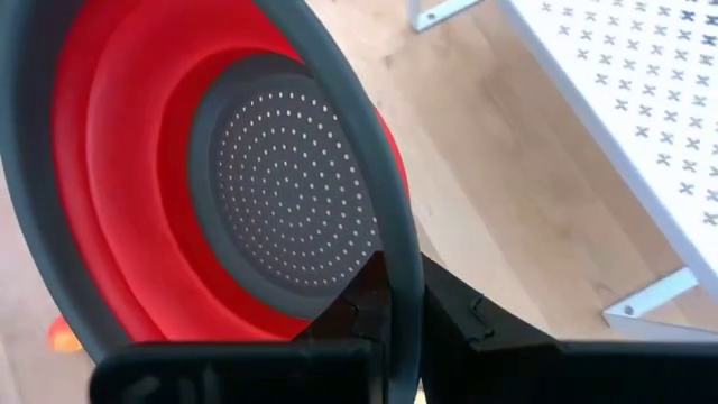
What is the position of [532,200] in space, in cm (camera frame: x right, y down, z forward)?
(14.4, -0.3, 30.4)

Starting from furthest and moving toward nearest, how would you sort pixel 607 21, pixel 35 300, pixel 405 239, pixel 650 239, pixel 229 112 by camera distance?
1. pixel 35 300
2. pixel 650 239
3. pixel 607 21
4. pixel 229 112
5. pixel 405 239

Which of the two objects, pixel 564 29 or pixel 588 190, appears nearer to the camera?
pixel 564 29

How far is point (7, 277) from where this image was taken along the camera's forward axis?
328 mm

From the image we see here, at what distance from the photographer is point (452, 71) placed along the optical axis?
0.333m

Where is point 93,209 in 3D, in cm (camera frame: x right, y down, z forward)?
(-12.0, 0.2, 16.1)

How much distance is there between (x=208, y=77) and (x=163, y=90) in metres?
0.021

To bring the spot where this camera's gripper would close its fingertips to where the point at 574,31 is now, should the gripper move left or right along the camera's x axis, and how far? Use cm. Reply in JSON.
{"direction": "right", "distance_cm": 9.9}

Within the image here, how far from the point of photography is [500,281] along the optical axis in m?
0.292

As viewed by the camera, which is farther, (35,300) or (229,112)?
(35,300)

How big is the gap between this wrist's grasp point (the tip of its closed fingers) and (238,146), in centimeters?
9.2

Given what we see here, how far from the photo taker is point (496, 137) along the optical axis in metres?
0.317

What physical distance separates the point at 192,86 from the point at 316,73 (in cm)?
10.1

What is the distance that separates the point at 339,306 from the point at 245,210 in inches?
4.23

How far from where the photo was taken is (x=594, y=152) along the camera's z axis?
1.009 feet

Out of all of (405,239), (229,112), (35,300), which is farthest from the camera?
(35,300)

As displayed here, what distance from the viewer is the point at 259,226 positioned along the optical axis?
16.3cm

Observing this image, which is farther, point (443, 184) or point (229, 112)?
point (443, 184)

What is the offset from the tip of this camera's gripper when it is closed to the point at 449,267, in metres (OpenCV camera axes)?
(0.062, 0.034, 0.189)

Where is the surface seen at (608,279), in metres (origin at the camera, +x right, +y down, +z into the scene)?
(0.197, 0.060, 0.285)

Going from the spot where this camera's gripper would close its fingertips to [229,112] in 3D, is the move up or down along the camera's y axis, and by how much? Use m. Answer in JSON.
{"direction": "up", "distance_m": 0.058}

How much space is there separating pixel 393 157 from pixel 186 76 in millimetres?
116

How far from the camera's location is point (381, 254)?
4.01 inches

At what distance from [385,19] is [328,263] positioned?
0.288 meters

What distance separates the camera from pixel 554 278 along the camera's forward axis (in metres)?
0.289

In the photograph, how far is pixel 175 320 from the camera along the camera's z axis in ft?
0.522

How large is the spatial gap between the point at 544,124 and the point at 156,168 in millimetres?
301
